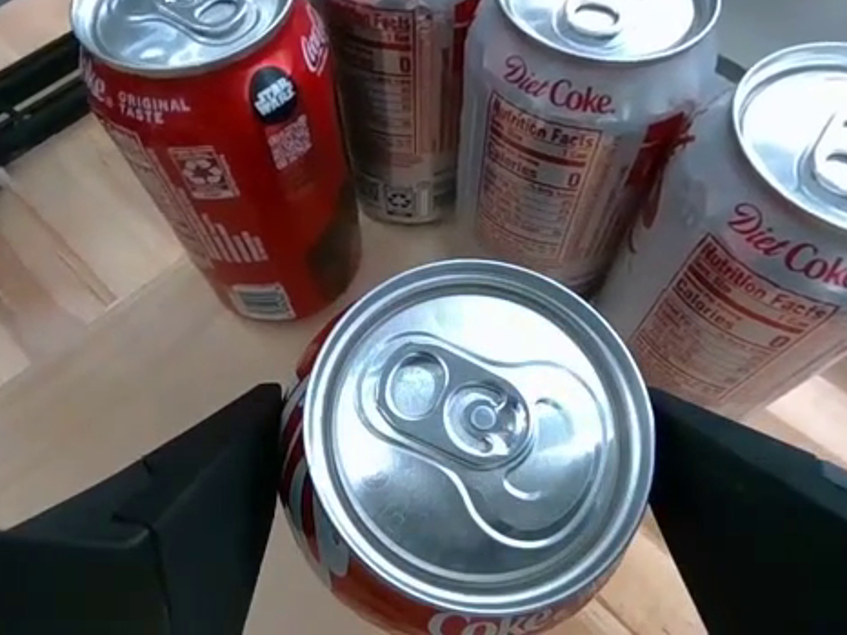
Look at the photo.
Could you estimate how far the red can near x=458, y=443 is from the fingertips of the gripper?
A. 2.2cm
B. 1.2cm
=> A.
